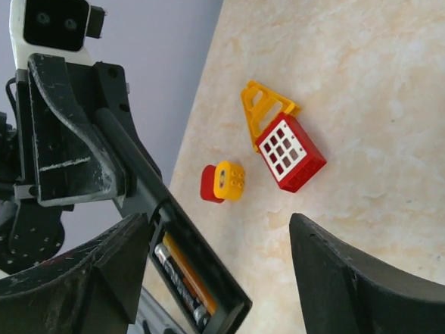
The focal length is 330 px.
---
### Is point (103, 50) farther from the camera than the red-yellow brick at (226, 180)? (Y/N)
Y

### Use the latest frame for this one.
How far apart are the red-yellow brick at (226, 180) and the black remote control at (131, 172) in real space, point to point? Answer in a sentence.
A string stretched from the red-yellow brick at (226, 180) to the black remote control at (131, 172) would measure 14.4 inches.

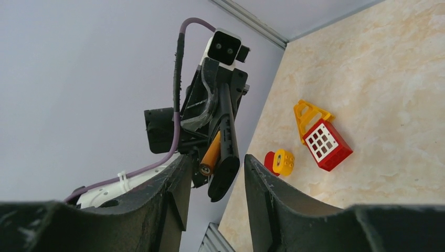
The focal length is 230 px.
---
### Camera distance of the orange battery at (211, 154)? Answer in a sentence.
The camera sees the orange battery at (211, 154) at a depth of 6.2 inches.

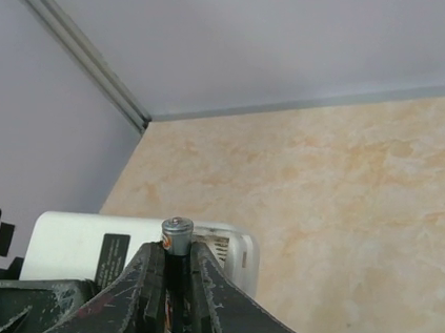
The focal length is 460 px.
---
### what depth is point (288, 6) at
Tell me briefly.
Looking through the camera, point (288, 6) is about 23.2 inches away.

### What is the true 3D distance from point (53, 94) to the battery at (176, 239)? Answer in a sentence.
Between point (53, 94) and the battery at (176, 239), the distance is 27.5 inches.

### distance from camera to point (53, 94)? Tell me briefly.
Measured from the camera, point (53, 94) is 30.0 inches away.

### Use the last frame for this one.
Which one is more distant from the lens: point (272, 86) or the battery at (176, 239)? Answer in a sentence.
When point (272, 86) and the battery at (176, 239) are compared by camera distance, the farther is point (272, 86).

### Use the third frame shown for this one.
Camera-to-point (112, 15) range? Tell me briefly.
Point (112, 15) appears at a camera distance of 28.2 inches.

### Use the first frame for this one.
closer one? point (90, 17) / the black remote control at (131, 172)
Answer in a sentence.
Looking at point (90, 17) and the black remote control at (131, 172), what sits nearer the lens is the black remote control at (131, 172).

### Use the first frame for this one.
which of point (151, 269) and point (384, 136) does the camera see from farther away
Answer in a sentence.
Checking point (151, 269) against point (384, 136), the farther from the camera turns out to be point (151, 269).

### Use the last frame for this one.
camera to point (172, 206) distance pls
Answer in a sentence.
From where the picture was taken, point (172, 206) is about 26.8 inches away.

